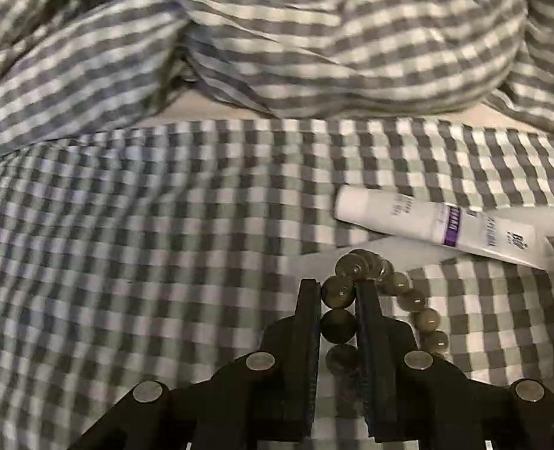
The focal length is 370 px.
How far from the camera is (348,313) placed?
0.387ft

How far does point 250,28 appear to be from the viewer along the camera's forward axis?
207mm

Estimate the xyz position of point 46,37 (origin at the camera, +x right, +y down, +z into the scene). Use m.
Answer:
(-0.189, -0.138, 0.219)

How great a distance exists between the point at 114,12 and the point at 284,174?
0.17m

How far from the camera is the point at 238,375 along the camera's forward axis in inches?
2.98

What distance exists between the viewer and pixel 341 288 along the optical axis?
0.12 meters

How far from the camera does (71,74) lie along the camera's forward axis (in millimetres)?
220

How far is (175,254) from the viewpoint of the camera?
0.20 m

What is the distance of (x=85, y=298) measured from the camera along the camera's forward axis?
0.610ft

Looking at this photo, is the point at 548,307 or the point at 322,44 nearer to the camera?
the point at 548,307

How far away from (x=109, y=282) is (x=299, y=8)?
0.681 feet

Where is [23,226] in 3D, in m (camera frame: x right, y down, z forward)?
(-0.181, 0.005, 0.214)

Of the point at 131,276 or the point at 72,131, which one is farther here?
the point at 72,131

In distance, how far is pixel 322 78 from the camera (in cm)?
21.3

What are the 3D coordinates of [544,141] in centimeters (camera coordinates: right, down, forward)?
(19.3, -5.9, 21.1)

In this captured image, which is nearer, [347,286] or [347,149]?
[347,286]

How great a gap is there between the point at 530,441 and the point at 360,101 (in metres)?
0.21

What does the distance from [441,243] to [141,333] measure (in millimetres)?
156

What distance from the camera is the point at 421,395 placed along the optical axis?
67 millimetres

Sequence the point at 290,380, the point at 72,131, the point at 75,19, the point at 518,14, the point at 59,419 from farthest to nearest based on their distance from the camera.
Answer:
the point at 72,131 → the point at 75,19 → the point at 518,14 → the point at 59,419 → the point at 290,380

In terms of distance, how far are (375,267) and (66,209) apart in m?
0.20

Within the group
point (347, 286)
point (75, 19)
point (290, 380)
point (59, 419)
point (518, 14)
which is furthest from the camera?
point (75, 19)

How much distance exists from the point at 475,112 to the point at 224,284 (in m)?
0.22
